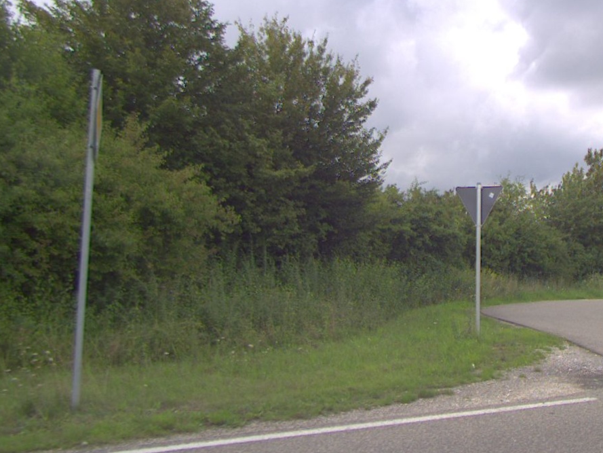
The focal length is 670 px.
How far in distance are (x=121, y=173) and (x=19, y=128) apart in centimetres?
187

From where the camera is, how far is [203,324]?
11569 mm

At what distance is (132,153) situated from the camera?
40.6 feet

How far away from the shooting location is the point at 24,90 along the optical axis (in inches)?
448

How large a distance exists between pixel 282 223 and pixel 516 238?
18.1m

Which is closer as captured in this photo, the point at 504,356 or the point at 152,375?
the point at 152,375

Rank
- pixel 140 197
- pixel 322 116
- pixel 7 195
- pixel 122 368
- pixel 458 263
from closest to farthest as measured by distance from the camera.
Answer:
pixel 122 368 → pixel 7 195 → pixel 140 197 → pixel 322 116 → pixel 458 263

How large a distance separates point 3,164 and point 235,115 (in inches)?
315

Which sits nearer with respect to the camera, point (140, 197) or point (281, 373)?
point (281, 373)

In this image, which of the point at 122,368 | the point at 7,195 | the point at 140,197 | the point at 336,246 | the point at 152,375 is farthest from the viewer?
the point at 336,246

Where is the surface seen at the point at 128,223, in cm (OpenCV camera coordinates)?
(-285, -4, 1188)

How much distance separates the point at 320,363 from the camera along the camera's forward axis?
9.30m

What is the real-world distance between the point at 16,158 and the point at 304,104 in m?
10.3

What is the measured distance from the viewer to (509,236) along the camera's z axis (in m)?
31.9

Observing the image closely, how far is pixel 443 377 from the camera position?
7.67 m

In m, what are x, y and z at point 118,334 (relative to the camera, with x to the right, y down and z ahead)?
(-2.62, 1.53, 10.29)

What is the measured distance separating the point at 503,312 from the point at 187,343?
975 cm

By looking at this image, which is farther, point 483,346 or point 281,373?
point 483,346

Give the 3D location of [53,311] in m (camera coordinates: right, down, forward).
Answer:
(-3.63, 1.24, 10.67)

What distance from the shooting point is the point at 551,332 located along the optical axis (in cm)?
1179

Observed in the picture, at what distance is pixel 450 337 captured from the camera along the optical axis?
10.9 meters

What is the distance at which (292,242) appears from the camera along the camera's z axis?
1911cm

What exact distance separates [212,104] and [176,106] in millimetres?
2966
